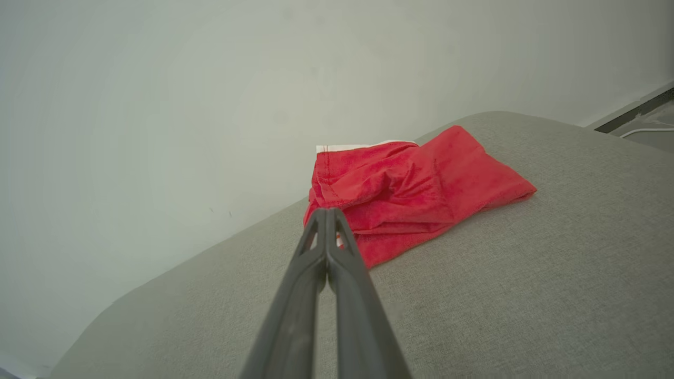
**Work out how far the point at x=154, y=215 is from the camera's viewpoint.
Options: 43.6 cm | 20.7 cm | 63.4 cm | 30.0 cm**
63.4 cm

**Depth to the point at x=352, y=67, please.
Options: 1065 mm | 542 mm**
542 mm

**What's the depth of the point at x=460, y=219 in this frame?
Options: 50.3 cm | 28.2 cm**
28.2 cm

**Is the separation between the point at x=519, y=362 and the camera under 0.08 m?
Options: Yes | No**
No

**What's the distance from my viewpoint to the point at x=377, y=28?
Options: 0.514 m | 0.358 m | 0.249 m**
0.514 m

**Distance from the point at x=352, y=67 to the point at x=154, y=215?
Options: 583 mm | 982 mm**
583 mm

